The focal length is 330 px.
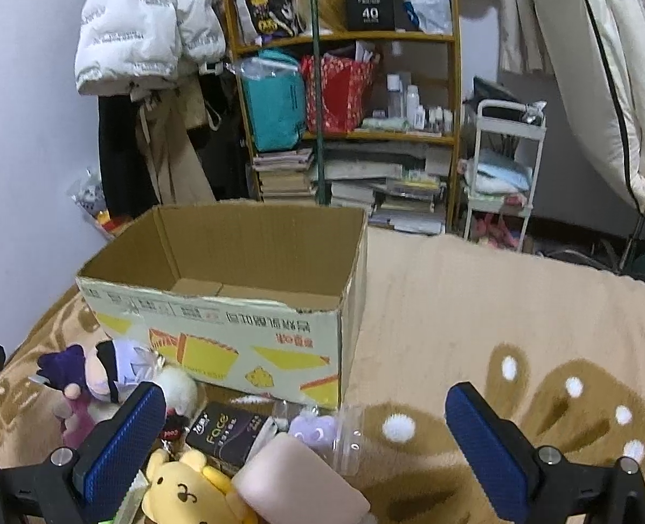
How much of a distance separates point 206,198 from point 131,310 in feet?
3.13

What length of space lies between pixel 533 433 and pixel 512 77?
117.1 cm

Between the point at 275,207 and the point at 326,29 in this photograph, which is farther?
the point at 326,29

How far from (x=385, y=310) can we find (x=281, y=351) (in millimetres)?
161

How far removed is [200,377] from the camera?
273 mm

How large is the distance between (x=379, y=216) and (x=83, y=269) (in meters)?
0.98

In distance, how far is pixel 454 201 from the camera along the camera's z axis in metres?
1.01

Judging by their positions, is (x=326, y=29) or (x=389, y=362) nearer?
(x=389, y=362)

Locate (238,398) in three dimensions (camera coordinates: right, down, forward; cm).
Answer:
(-7.3, 12.0, 27.0)

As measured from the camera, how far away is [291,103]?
933 mm

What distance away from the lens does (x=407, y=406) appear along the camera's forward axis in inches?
9.98

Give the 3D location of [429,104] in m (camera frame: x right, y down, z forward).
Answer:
(0.382, -0.562, 1.046)

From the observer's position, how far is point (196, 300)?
0.678 ft

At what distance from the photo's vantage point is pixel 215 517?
154 mm

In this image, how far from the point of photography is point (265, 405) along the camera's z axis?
10.44 inches

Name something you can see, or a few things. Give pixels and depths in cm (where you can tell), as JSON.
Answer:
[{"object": "black Face tissue pack", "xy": [232, 432], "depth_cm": 22.0}, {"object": "yellow dog plush", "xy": [194, 513], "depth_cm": 15.3}, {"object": "cream recliner", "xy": [630, 93]}, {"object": "clear cup", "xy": [328, 432]}, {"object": "pink foam block", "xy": [302, 496], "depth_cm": 15.7}, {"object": "white cart", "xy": [500, 168], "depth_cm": 85.3}]

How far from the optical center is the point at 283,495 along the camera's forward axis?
6.09 inches

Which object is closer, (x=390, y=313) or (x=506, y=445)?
(x=506, y=445)
